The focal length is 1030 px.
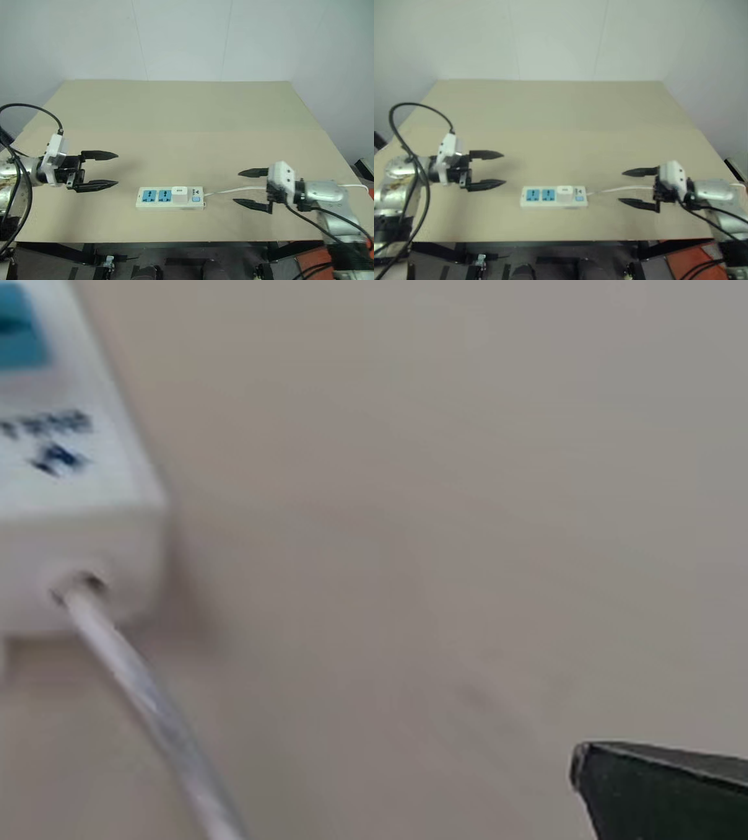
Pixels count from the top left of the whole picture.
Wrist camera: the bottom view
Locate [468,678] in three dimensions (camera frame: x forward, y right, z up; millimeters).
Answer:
(251, 22, -29)

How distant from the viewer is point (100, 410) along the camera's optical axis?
0.219 metres

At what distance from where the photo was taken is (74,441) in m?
0.209

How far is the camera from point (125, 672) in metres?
0.200

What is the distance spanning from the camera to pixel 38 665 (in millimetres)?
214

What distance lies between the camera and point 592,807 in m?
0.106

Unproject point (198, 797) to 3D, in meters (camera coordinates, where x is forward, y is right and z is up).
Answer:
(0.184, -0.032, -0.044)

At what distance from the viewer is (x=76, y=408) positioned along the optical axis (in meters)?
0.218

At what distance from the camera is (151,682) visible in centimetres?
20.0

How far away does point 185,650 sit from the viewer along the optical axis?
23.0 centimetres

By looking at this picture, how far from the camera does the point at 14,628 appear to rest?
0.682ft
